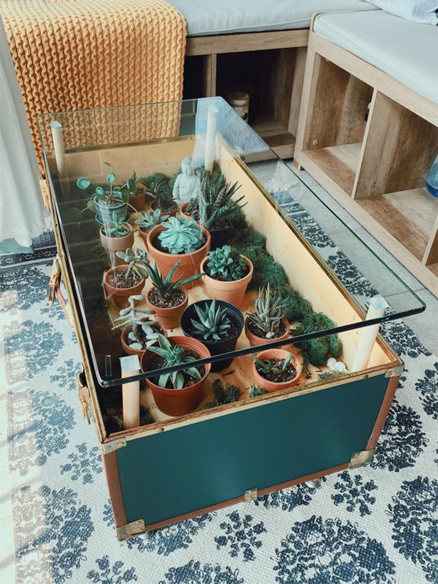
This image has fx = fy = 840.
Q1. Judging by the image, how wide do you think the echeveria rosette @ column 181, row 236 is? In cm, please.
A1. Something like 8.5 centimeters.

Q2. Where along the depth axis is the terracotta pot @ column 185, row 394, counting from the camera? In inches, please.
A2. It's 56.0 inches away.

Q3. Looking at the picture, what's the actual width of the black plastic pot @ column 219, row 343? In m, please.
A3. 0.120 meters wide.

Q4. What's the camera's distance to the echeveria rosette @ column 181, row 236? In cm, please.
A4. I'd estimate 156.2 centimeters.

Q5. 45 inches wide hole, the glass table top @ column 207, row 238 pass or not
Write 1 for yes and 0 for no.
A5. 1

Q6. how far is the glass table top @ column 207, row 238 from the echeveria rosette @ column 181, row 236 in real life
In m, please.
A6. approx 0.052 meters

